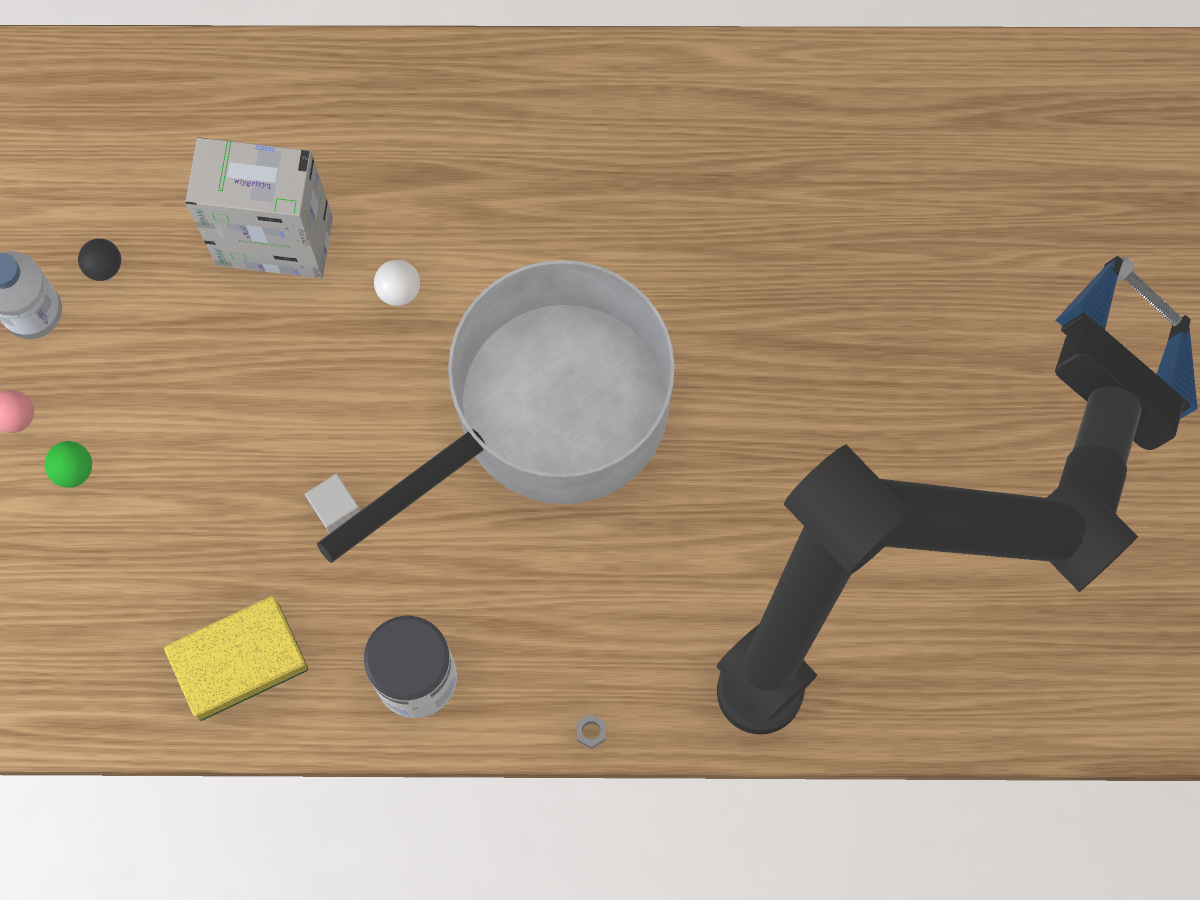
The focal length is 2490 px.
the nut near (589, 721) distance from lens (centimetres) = 223
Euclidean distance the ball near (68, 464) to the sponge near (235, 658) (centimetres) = 24
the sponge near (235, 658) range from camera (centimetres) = 222
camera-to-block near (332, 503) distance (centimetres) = 226
